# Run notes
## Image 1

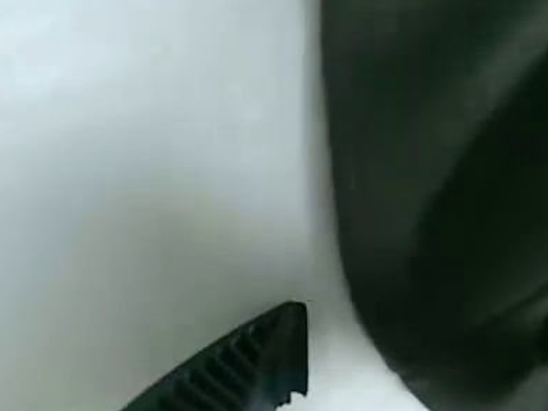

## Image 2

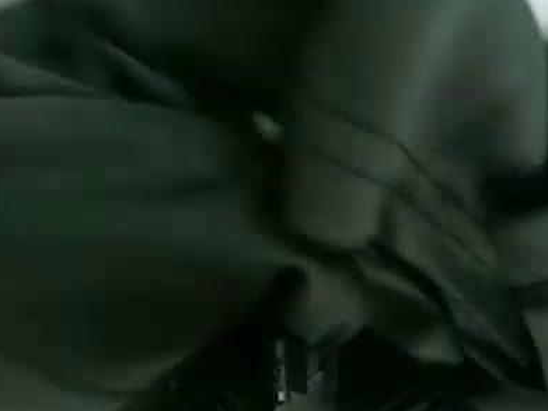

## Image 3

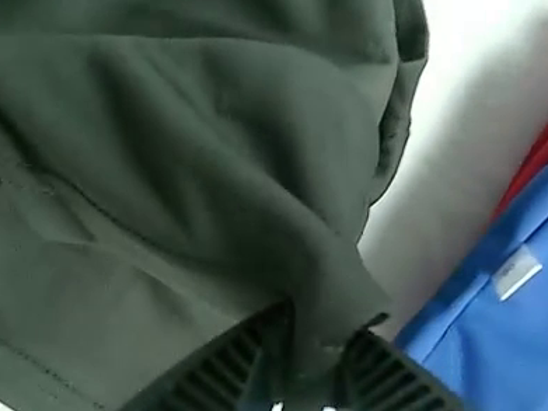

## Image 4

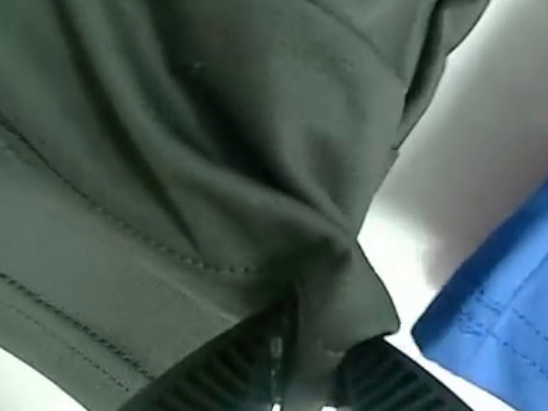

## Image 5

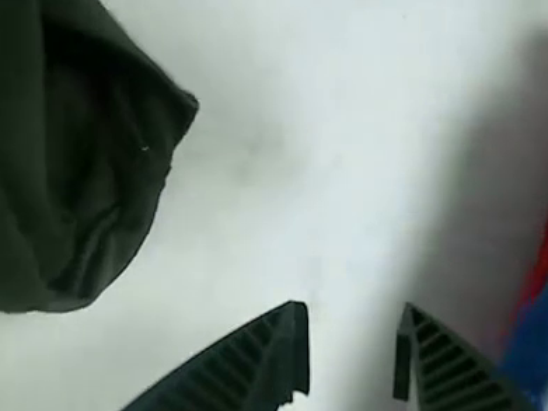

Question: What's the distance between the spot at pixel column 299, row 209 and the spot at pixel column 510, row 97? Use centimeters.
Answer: 6.4 centimetres

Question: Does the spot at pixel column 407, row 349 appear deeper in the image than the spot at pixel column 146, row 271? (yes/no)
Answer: No

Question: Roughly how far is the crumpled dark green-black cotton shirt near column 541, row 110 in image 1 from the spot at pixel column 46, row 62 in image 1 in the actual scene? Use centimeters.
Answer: 8.8 centimetres

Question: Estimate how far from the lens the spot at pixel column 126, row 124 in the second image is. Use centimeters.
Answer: 12.8 centimetres

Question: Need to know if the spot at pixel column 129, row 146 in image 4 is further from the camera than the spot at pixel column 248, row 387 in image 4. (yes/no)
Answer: Yes

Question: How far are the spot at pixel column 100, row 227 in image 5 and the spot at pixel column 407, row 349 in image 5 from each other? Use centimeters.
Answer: 8.6 centimetres

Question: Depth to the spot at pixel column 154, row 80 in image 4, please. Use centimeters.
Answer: 14.1 centimetres

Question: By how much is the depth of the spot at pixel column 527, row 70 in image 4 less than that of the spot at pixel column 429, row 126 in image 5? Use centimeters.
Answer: 2.4 centimetres

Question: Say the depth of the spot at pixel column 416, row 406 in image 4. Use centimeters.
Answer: 10.0 centimetres

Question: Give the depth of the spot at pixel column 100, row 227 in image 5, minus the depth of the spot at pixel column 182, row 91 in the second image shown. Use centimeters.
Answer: 3.5 centimetres

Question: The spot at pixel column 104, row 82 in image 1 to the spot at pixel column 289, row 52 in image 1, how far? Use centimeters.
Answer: 3.2 centimetres

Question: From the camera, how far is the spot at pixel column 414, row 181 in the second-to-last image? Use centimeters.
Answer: 15.2 centimetres

